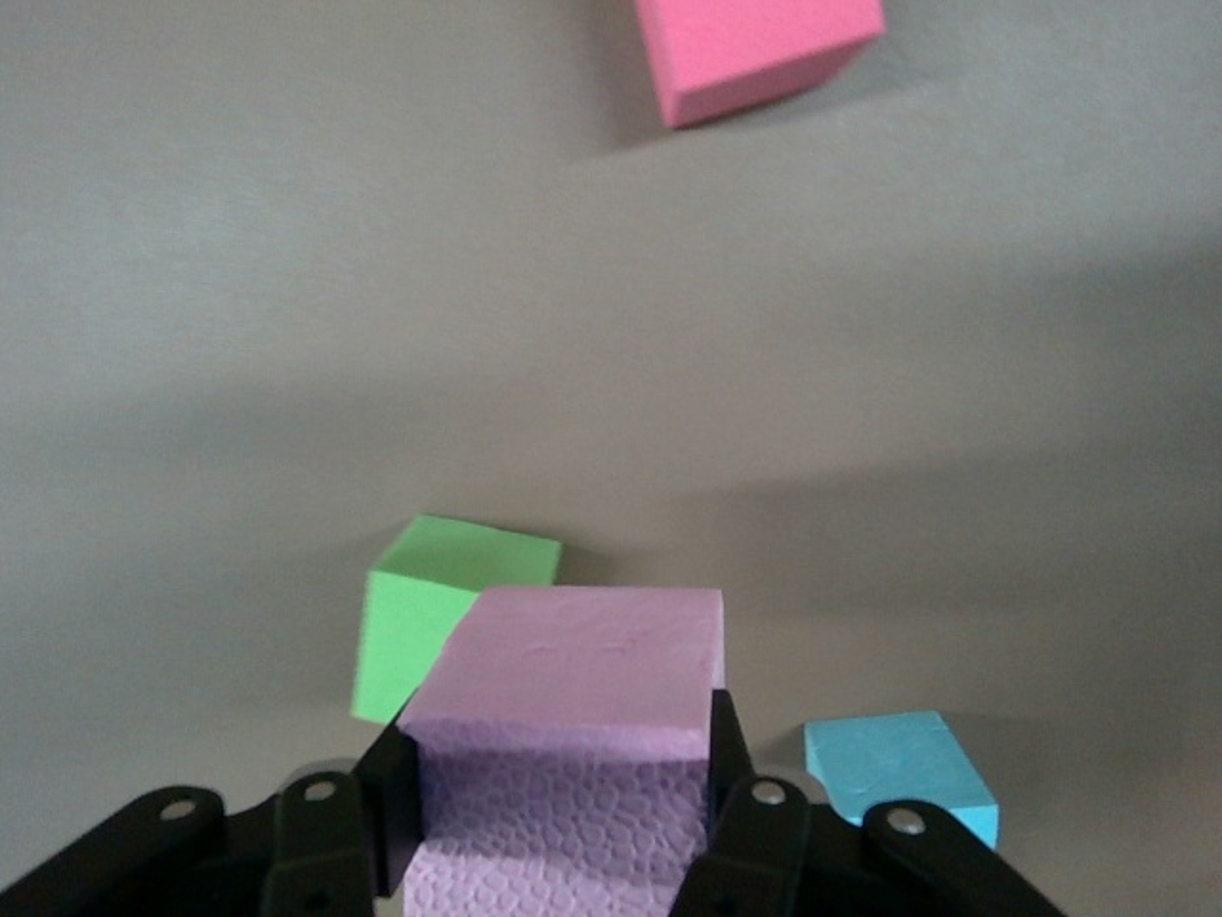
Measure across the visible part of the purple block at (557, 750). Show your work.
Actual size ~ 4.9 cm
Edges: (421, 750), (707, 750)
Size in pixels = 707 - 421 = 286 px
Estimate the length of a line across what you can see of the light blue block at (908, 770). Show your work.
Actual size ~ 6.8 cm
Edges: (806, 753), (981, 782)
Size in pixels = sqrt((981 - 806)**2 + (782 - 753)**2) = 177 px
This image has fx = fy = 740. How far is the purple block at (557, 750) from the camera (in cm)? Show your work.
Distance from the camera = focal length * actual size / size in pixels = 740 * 4.9 / 286 = 12.7 cm
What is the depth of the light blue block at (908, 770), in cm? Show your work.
Distance from the camera = focal length * actual size / size in pixels = 740 * 6.8 / 177 = 28.4 cm
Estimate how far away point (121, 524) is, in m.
0.313
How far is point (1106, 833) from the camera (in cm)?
34.2
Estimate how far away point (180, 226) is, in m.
0.279
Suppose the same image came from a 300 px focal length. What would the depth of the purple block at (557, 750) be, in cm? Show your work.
Distance from the camera = focal length * actual size / size in pixels = 300 * 4.9 / 286 = 5.1 cm
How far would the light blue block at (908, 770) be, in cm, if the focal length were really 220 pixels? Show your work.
Distance from the camera = focal length * actual size / size in pixels = 220 * 6.8 / 177 = 8.5 cm
